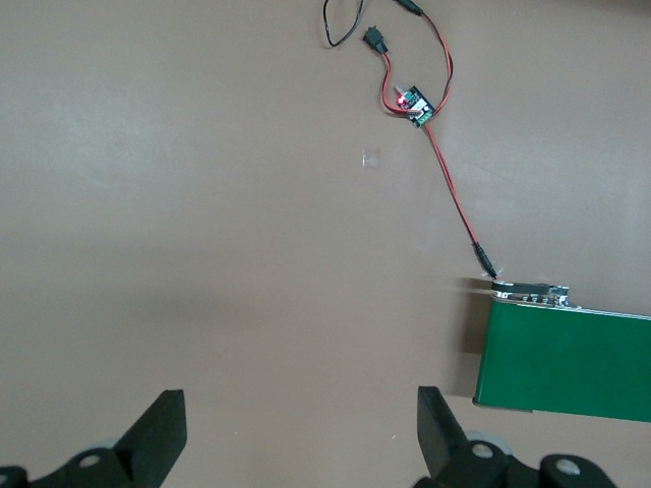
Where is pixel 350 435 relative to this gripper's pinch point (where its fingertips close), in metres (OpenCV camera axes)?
(0.045, 0.237, 0.462)

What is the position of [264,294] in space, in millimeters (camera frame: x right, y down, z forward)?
(-97, 70, 597)

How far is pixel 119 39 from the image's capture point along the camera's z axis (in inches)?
21.61

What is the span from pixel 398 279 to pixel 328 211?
0.482 ft

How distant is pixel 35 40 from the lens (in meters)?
0.547

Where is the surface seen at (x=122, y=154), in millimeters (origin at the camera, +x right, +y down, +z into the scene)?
(-299, -137, 568)

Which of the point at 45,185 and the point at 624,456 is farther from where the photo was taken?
the point at 624,456

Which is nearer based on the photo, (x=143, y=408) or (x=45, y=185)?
(x=45, y=185)

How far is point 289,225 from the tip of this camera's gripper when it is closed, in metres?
0.435

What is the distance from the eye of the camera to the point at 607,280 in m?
0.603

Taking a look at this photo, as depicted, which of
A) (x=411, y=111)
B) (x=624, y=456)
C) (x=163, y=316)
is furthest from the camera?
(x=624, y=456)

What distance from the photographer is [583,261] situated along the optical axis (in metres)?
0.599

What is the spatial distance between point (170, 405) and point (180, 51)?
555mm

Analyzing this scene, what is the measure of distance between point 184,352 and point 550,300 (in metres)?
0.548

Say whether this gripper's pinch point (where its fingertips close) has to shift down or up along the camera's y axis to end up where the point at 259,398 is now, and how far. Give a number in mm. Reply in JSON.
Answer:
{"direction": "down", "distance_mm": 173}

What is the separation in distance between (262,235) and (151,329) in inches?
8.92

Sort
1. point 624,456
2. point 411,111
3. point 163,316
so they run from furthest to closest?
point 624,456, point 163,316, point 411,111

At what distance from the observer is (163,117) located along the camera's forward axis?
56.3 centimetres

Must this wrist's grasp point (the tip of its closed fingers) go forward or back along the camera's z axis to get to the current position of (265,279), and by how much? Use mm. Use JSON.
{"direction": "forward", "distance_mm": 430}

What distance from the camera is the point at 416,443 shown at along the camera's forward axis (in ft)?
2.068

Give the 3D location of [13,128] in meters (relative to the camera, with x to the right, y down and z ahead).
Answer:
(-0.452, -0.172, 0.560)

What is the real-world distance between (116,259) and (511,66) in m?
0.644

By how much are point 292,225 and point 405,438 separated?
0.386 meters

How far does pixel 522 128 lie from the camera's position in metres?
0.573

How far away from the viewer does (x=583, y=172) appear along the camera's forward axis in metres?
0.583

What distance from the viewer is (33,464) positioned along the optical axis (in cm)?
62.0
